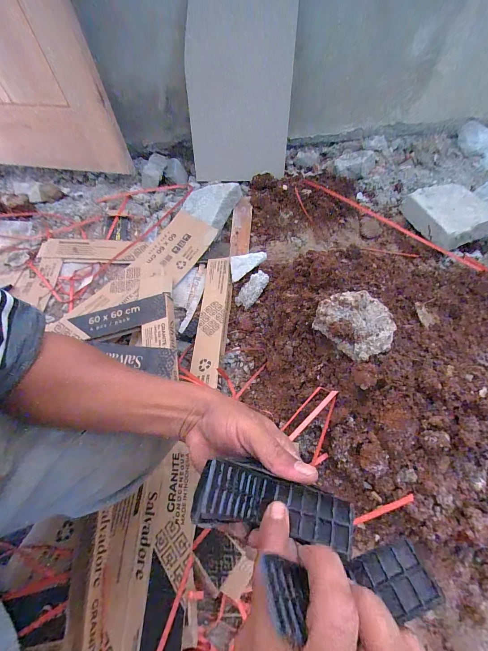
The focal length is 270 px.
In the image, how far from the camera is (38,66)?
77.1 centimetres

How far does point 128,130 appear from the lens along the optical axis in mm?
1134

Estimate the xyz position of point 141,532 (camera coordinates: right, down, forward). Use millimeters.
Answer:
(-173, 349, 464)

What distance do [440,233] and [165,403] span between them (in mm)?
955

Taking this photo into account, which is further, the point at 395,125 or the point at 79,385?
the point at 395,125

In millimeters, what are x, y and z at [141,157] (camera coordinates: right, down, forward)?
(-436, -711, 1165)

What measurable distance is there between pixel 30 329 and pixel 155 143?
1.14 m

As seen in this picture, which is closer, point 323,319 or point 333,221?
point 323,319

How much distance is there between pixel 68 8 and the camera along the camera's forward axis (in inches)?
26.78

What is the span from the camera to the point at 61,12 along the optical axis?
0.66m

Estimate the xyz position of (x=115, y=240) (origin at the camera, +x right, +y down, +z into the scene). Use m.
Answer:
(-0.434, -0.288, 0.929)

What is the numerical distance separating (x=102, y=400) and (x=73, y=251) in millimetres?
791

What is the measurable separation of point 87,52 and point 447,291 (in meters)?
1.16

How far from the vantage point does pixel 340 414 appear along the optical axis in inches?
20.72

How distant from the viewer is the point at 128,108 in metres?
1.08

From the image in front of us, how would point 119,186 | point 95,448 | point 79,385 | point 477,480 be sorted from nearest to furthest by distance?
point 79,385 < point 95,448 < point 477,480 < point 119,186

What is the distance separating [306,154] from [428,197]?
0.54 metres

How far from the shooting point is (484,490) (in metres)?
0.47

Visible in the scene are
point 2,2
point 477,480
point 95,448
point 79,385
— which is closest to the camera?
point 79,385

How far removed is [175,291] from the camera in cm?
82.6

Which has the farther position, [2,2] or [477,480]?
[2,2]

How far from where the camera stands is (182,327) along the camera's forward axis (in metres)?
0.77

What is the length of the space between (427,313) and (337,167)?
27.69 inches
